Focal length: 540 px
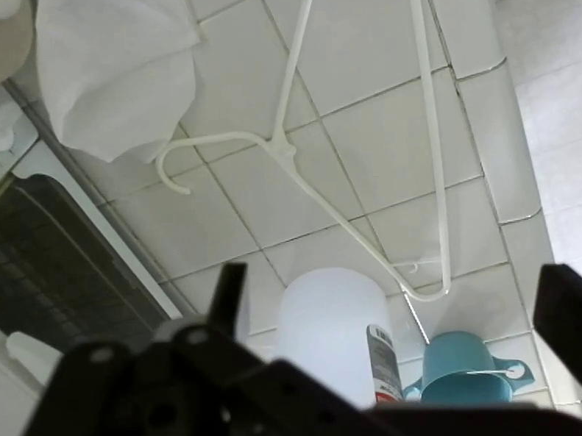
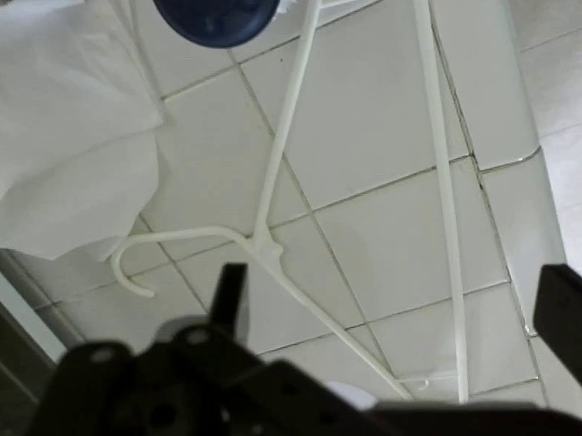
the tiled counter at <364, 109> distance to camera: 33.1 cm
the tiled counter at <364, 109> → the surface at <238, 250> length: 13.6 cm
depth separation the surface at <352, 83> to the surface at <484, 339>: 10.2 cm
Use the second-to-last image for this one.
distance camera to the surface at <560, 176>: 153.4 cm
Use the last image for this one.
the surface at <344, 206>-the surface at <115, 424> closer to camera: the surface at <115, 424>
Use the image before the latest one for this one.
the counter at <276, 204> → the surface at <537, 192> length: 23.9 cm
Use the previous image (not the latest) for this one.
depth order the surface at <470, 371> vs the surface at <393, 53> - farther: the surface at <470, 371>
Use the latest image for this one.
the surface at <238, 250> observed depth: 39.2 cm
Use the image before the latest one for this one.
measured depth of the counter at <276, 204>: 50.9 cm
